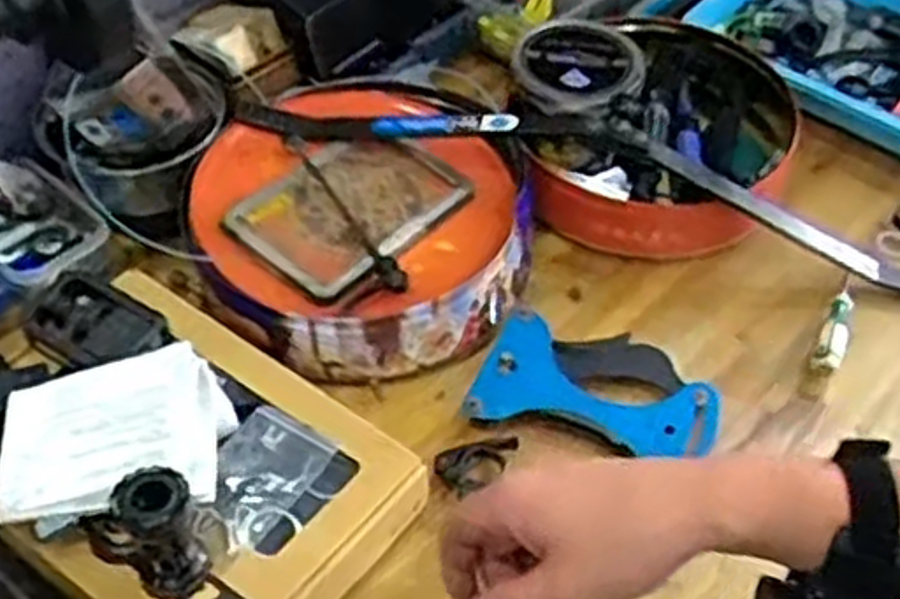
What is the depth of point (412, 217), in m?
0.90
